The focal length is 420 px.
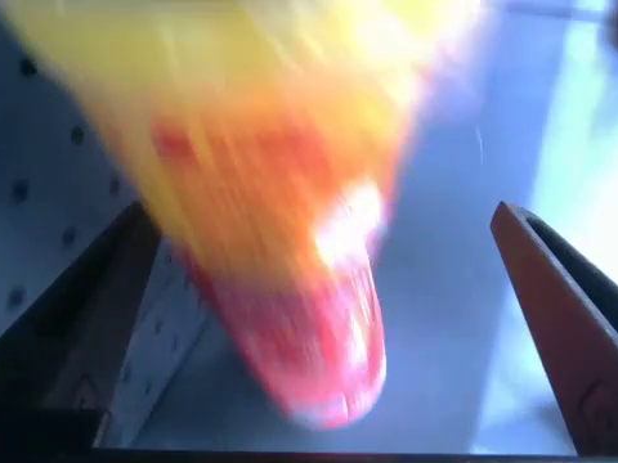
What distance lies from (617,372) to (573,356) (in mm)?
12

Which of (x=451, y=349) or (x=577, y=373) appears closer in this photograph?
(x=577, y=373)

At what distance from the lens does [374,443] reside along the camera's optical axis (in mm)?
200

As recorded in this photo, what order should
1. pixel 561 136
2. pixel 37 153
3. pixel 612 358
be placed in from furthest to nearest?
pixel 561 136 → pixel 37 153 → pixel 612 358

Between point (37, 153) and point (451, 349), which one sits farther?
point (451, 349)

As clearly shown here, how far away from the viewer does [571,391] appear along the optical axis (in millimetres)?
92

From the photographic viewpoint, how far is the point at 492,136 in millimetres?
308

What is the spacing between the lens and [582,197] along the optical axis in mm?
284

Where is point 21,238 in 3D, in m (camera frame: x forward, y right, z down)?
(0.118, -0.083, 0.002)

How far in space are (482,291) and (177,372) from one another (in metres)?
0.18

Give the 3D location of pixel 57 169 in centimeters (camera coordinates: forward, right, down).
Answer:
(12.3, -7.5, -1.9)

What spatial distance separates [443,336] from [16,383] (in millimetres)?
209

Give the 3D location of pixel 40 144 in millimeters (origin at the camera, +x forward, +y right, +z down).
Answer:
(115, -75, -24)

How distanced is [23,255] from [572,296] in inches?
5.66

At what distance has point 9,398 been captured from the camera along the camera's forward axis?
0.213 ft

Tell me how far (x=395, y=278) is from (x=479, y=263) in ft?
0.17

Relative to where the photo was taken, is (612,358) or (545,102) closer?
(612,358)

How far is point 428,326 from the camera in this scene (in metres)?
0.24

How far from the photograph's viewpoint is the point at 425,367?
22.2 centimetres

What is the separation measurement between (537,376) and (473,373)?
3.3 cm

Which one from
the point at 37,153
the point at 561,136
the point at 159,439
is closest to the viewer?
the point at 37,153

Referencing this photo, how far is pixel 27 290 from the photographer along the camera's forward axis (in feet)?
0.41

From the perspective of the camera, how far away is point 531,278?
0.11 meters
